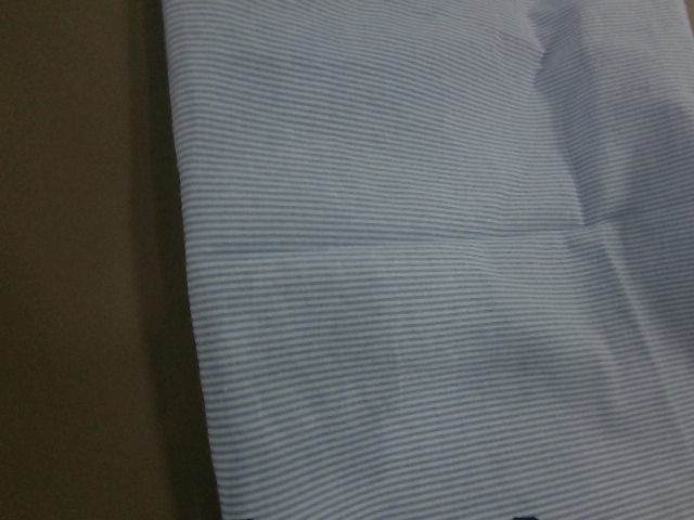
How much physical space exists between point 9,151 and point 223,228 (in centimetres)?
7.1

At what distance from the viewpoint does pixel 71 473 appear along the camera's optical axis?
14.9cm

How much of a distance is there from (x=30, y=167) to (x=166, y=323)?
6.6cm

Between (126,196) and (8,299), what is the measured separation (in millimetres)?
48

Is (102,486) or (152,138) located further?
(152,138)

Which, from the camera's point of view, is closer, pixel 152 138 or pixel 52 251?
pixel 52 251

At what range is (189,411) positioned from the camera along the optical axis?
166mm

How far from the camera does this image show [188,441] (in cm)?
16.4

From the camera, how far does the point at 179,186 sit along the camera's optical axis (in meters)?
0.182

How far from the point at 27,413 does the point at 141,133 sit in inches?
3.86

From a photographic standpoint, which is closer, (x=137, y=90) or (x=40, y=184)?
(x=40, y=184)

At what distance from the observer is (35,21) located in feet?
0.568

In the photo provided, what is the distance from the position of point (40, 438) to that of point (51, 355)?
0.078 ft

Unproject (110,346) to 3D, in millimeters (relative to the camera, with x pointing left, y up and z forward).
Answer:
(76, -26, 160)

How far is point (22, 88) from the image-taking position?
0.546ft

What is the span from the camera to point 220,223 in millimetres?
173

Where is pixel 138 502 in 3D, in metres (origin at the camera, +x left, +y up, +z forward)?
(0.064, -0.073, 0.154)

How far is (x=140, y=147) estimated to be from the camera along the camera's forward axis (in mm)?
178

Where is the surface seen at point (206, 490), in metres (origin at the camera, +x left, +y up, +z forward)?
(0.046, -0.074, 0.164)

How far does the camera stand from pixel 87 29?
180 millimetres

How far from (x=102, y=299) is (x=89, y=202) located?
33 mm
